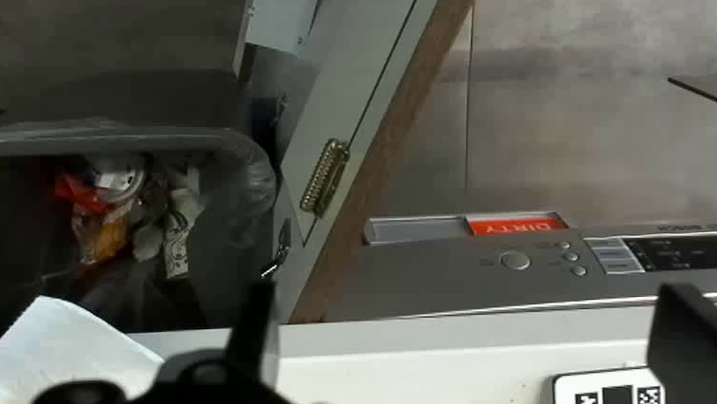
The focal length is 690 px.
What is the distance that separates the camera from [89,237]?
91.3 cm

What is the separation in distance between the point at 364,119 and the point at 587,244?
240 millimetres

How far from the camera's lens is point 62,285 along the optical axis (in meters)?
0.898

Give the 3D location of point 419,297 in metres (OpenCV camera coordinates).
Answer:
(0.046, 0.073, 0.531)

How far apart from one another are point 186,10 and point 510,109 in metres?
0.563

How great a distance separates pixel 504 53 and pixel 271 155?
2.002 feet

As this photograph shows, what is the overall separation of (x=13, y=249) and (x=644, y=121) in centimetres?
90.1

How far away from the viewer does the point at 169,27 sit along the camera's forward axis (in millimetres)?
1152

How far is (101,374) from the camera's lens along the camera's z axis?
1.313 feet

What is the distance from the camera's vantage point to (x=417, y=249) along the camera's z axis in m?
0.612

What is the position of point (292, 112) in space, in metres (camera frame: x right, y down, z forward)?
(-0.081, -0.107, 0.844)

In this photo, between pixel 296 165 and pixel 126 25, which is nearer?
pixel 296 165

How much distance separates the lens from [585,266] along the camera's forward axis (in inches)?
22.34

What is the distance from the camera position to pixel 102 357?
39.5 cm

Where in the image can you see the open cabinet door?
(375,108)

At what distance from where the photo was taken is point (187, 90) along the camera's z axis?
1.018 m

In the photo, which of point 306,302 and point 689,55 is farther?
point 689,55

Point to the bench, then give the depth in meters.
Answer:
[432, 383], 0.417 meters

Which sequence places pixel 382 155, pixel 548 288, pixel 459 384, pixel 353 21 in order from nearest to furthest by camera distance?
pixel 459 384, pixel 382 155, pixel 548 288, pixel 353 21
